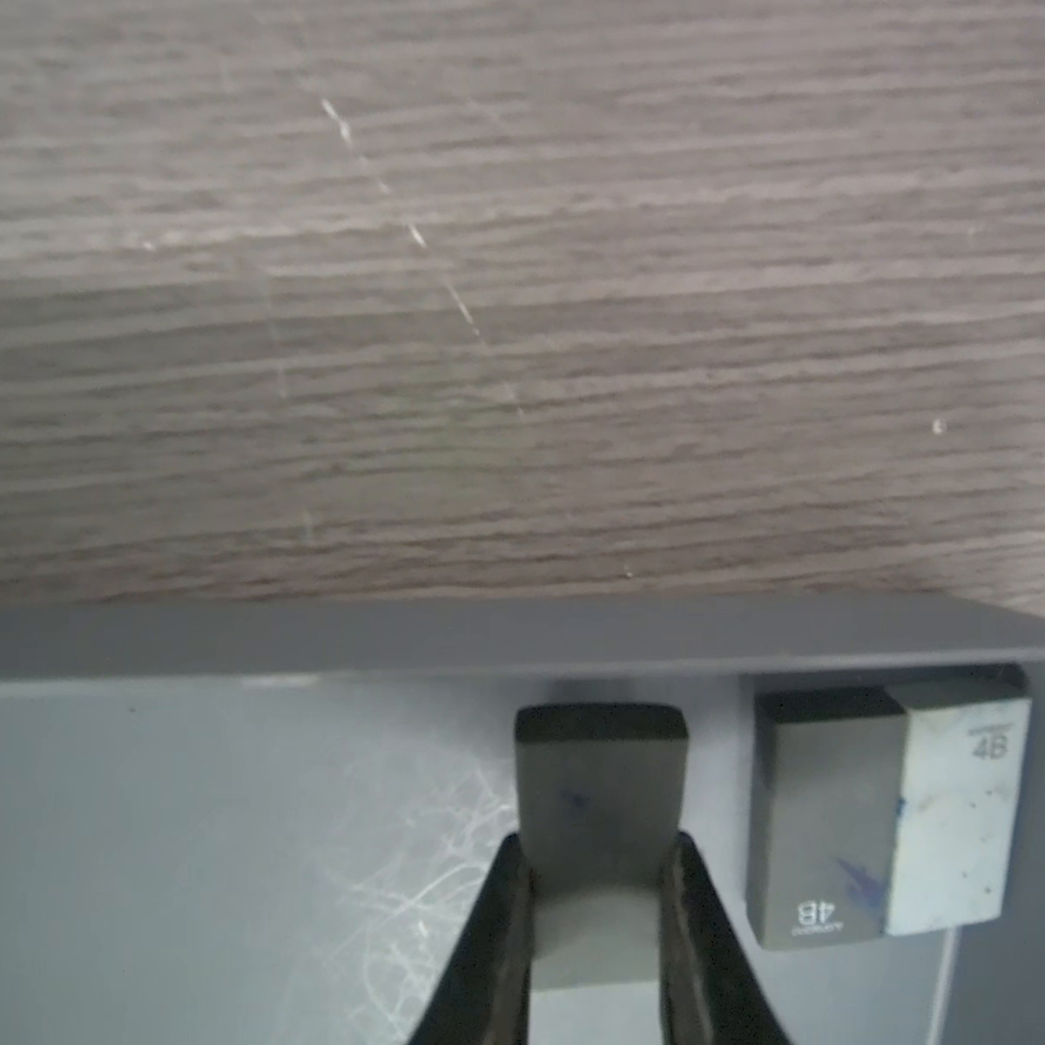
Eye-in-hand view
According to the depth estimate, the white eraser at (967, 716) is 10.6 cm from the camera.
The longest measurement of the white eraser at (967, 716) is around 4.7 cm.
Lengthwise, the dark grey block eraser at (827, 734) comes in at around 4.7 cm.
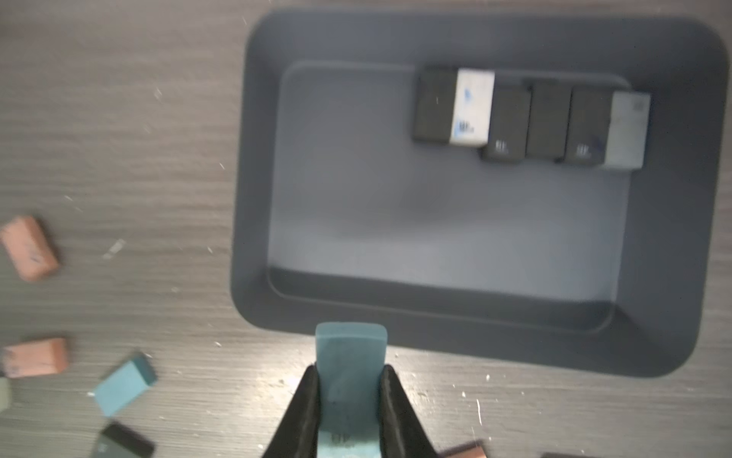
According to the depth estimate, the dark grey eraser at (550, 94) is 16.8 cm from the camera.
